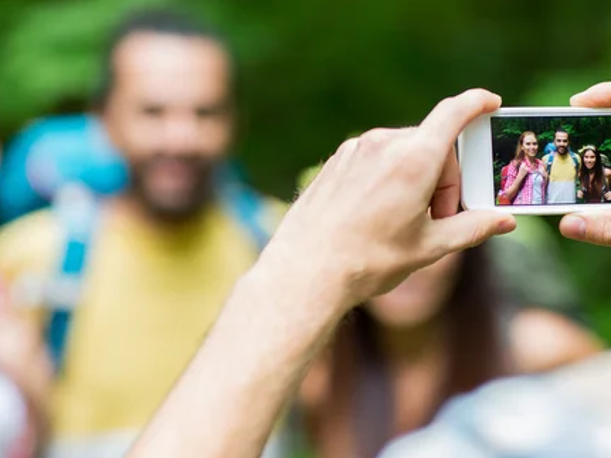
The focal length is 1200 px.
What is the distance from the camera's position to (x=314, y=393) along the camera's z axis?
3.08 m

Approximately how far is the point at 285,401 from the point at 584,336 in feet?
7.92

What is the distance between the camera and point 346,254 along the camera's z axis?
978mm

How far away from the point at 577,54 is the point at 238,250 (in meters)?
2.90

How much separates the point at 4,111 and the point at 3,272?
1.87 meters

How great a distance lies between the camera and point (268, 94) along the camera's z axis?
572cm

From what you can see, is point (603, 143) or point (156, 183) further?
point (156, 183)

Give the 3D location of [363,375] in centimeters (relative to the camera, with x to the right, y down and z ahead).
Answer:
(14, 36, 292)

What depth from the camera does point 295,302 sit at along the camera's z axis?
955 millimetres

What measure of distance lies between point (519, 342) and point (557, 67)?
2965 millimetres

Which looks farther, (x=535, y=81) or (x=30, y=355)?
(x=535, y=81)

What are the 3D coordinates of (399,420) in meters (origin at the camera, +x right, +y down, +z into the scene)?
(0.22, 0.46, 2.85)

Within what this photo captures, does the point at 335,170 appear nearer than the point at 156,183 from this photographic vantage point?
Yes

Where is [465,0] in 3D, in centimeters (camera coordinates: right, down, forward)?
(78, -112, 583)

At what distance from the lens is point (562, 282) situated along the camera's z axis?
337 cm

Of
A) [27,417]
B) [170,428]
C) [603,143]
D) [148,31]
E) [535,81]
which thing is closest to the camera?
[170,428]

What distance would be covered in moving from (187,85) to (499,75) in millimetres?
2629

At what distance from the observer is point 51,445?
3252 millimetres

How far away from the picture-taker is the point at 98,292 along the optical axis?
3.29m

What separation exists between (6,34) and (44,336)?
2.27 meters

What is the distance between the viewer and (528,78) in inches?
228

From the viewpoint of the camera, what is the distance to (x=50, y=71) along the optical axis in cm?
478

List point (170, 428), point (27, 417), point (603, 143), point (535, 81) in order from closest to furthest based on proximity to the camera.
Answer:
1. point (170, 428)
2. point (603, 143)
3. point (27, 417)
4. point (535, 81)
